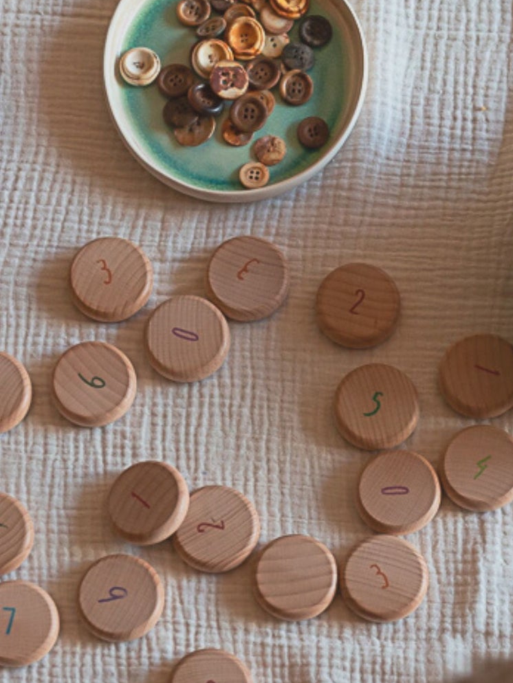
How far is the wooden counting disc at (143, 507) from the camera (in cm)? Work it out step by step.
Endpoints: (149, 460), (149, 545)
Physical size ~ 4.5 cm
Size in pixels = 545 - 460 = 85 px
Focal length ~ 2430 px
Depth = focal length * physical size / size in pixels = 2430 * 4.5 / 85 = 128.6 cm
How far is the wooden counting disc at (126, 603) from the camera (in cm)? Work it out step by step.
Endpoints: (120, 554), (120, 641)
Physical size ~ 4.7 cm
Size in pixels = 641 - 554 = 87 px
Depth = focal length * physical size / size in pixels = 2430 * 4.7 / 87 = 131.3 cm
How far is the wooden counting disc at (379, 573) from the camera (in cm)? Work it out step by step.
Endpoints: (341, 578), (428, 578)
Physical size ~ 4.7 cm
Size in pixels = 428 - 341 = 87 px
Depth = focal length * physical size / size in pixels = 2430 * 4.7 / 87 = 131.3 cm
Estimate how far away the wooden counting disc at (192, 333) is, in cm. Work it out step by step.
Endpoints: (187, 295), (187, 382)
Physical size ~ 4.8 cm
Size in pixels = 382 - 295 = 87 px
Depth = focal length * physical size / size in pixels = 2430 * 4.8 / 87 = 134.1 cm
